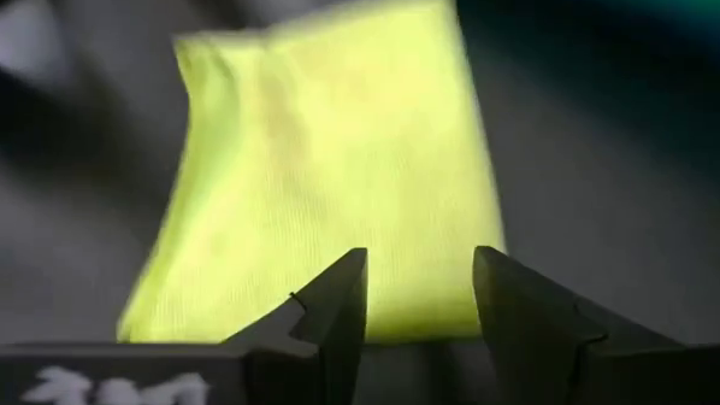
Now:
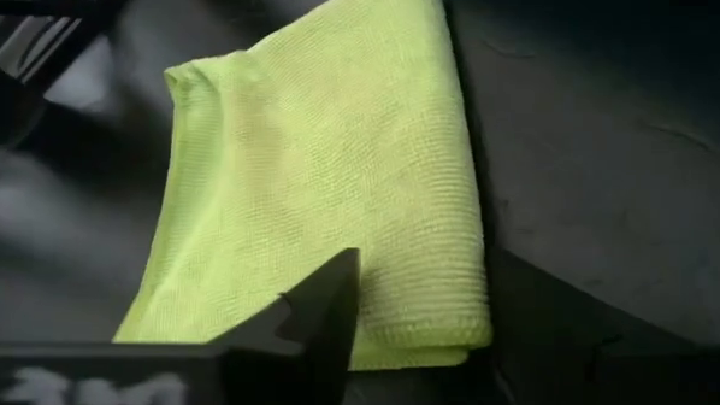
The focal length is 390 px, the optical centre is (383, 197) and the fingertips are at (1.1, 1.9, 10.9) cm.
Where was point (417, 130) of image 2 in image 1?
[443, 146]
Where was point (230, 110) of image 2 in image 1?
[253, 99]
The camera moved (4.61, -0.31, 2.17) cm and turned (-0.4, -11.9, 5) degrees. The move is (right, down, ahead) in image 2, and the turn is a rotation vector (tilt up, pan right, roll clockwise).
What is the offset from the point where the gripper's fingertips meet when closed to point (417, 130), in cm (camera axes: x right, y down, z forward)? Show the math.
Same point in image 1: (443, 146)
Lens distortion: small
Corrected for the turn = (443, 146) rotated by (0.4, 11.9, -5) degrees = (525, 131)
Disparity in x = 525 - 417 = 108 px
Pixels from centre = 525 - 383 = 142 px
Depth = (focal length · move right - pixels from centre · move ahead) / disparity = (390 · 4.61 - 142 · 2.17) / 108 = (1797.9 - 308.14) / 108 = 1489.76 / 108 = 13.8 cm
Right of the camera = (x - centre x) · depth / focal length = (417 - 383) · 13.8 / 390 = 1.2 cm
Down from the camera = (y - centre y) · depth / focal length = (130 - 197) · 13.8 / 390 = -2.4 cm
From the fingertips = (right, down, depth) - fingertips = (1.2, -2.4, 13.8) - (1.1, 1.9, 10.9) = (0.1, -4.3, 2.9) cm
Between the fingers? no
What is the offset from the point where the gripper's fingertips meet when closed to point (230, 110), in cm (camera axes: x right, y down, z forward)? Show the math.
Same point in image 1: (253, 99)
Lens distortion: small
Corrected for the turn = (253, 99) rotated by (0.4, 11.9, -5) degrees = (330, 109)
Disparity in x = 330 - 230 = 100 px
Pixels from centre = 330 - 383 = -53 px
Depth = (focal length · move right - pixels from centre · move ahead) / disparity = (390 · 4.61 - (-53) · 2.17) / 100 = (1797.9 - (-115.01)) / 100 = 1912.91 / 100 = 19.1 cm
Right of the camera = (x - centre x) · depth / focal length = (230 - 383) · 19.1 / 390 = -7.5 cm
Down from the camera = (y - centre y) · depth / focal length = (110 - 197) · 19.1 / 390 = -4.3 cm
From the fingertips = (right, down, depth) - fingertips = (-7.5, -4.3, 19.1) - (1.1, 1.9, 10.9) = (-8.6, -6.2, 8.2) cm
Between the fingers? no
